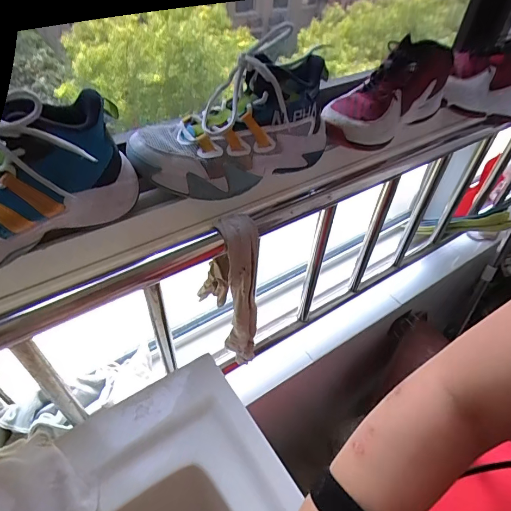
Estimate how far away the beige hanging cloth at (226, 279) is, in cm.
50.9
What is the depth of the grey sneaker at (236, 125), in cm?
42.9
